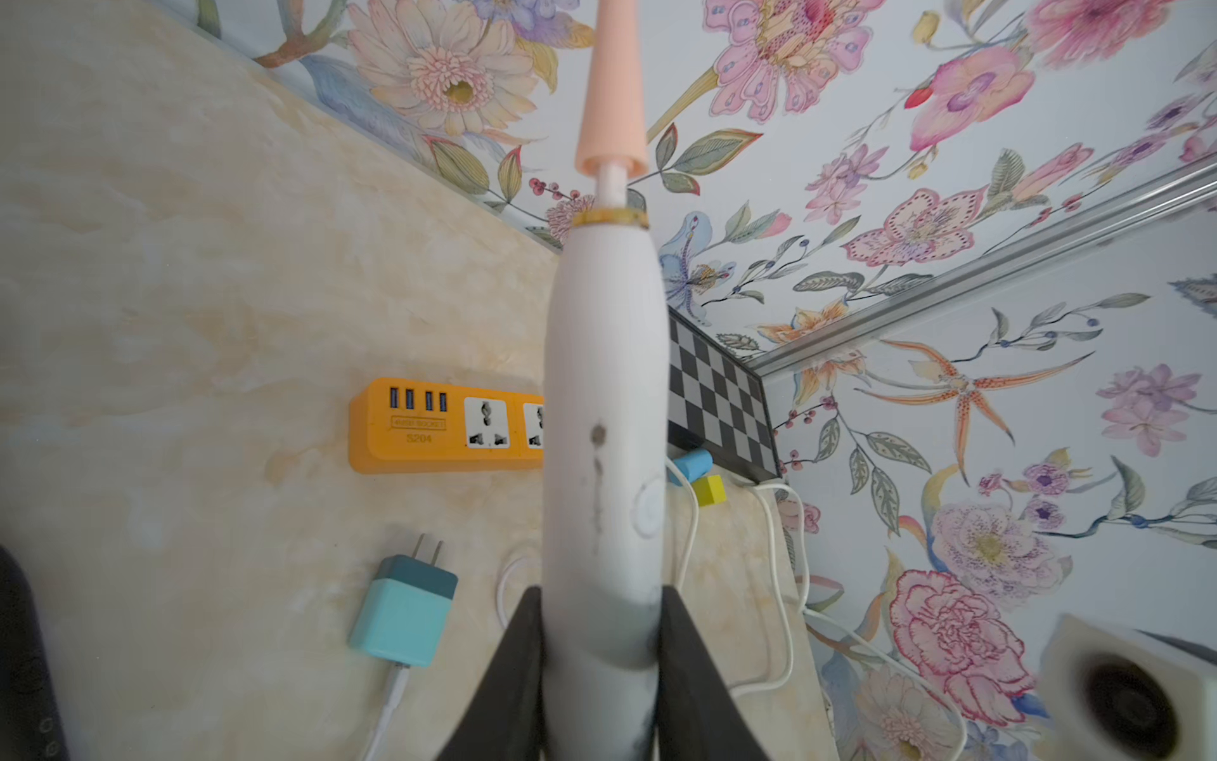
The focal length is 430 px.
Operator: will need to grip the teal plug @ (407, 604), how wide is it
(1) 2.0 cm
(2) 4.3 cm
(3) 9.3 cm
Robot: (2)
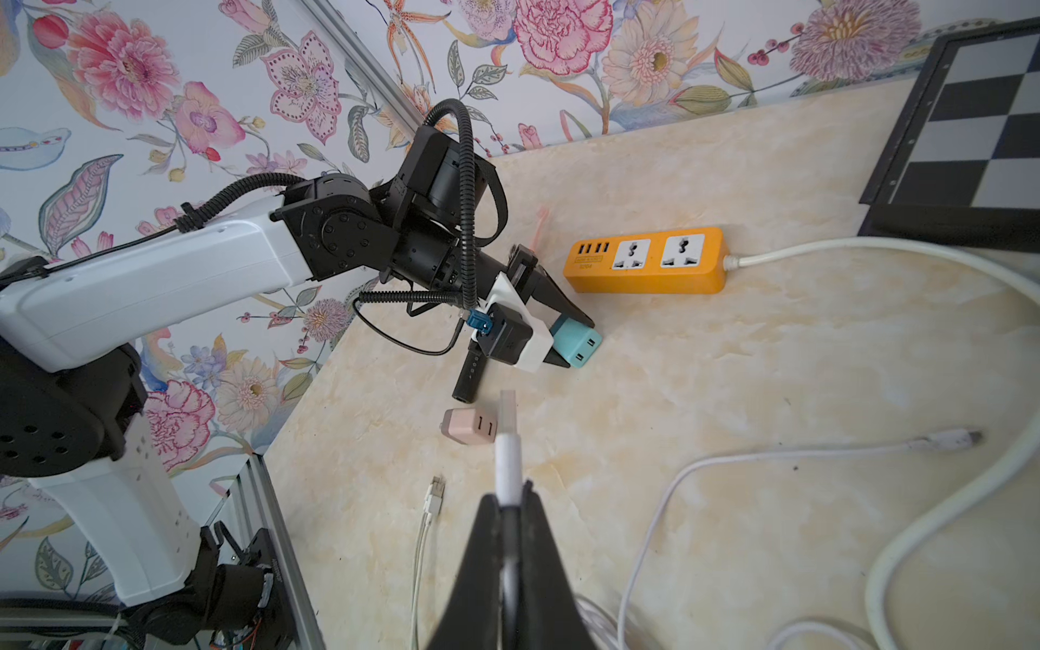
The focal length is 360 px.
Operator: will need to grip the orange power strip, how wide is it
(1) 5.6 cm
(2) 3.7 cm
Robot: (1)
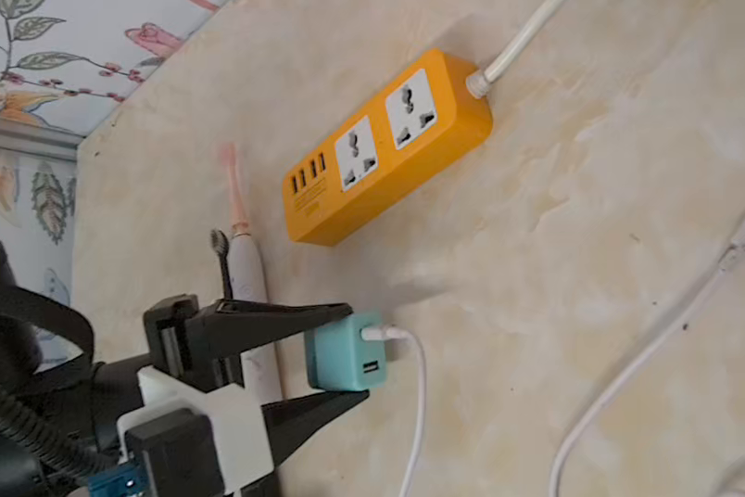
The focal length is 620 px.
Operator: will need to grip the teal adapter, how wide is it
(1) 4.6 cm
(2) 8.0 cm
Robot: (1)
